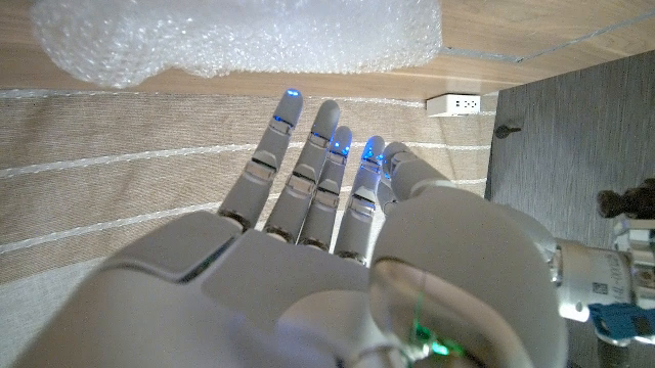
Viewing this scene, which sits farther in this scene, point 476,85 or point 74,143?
point 476,85

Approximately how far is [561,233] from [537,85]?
881 mm

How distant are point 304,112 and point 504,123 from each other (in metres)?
1.761

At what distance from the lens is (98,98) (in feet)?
1.257

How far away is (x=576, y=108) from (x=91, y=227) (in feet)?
6.919

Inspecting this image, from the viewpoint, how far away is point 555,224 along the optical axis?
1424 millimetres

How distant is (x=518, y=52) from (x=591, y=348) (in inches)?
72.16

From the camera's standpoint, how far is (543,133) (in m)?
1.457

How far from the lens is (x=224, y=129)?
18.39 inches

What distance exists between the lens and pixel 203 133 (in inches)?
17.80

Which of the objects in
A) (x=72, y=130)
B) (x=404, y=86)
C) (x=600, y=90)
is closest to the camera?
(x=72, y=130)

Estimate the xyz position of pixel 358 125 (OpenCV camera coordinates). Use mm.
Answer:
(70, -161, 592)

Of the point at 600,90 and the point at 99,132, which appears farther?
the point at 600,90

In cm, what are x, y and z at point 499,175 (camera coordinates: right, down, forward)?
(126.2, -11.6, 170.6)

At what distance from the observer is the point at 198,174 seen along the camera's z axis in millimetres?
456

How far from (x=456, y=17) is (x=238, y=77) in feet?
1.020

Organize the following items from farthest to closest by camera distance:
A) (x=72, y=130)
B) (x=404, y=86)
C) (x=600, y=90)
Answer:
(x=600, y=90) → (x=404, y=86) → (x=72, y=130)

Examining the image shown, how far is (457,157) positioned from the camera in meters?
0.758

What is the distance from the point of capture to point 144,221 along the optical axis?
430 millimetres

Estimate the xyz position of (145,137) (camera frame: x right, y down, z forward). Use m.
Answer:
(-0.339, -0.092, 0.415)

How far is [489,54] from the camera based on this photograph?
1.154 feet

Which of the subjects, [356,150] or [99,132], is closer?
[99,132]

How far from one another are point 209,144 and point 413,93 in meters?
0.489
